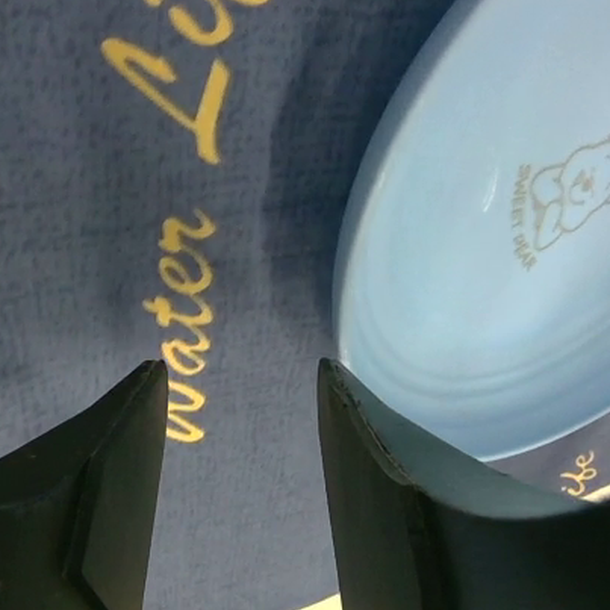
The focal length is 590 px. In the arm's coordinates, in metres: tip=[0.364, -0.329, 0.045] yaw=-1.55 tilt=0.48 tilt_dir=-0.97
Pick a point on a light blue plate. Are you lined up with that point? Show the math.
Light blue plate: at (525, 259)
Where the gripper would land: (210, 328)
Gap right in the image ≈ 0.110 m
Gap up in the image ≈ -0.002 m
Image right, in the arm's axes = (cos(yaw), sin(yaw)) = (cos(-1.55), sin(-1.55)) = (0.021, -1.000)
Image up, in the arm's axes = (-sin(yaw), cos(yaw)) = (1.000, 0.021)
Move = gap right × image right + gap up × image up = 0.110 × (0.021, -1.000) + (-0.002) × (1.000, 0.021) = (0.000, -0.110) m
New position = tip + move = (0.364, -0.329) + (0.000, -0.110) = (0.364, -0.439) m
Length of the move = √(0.000² + (-0.110)²) = 0.110 m
Lined up (within 0.02 m)? 0.110 ≥ 0.02, so no
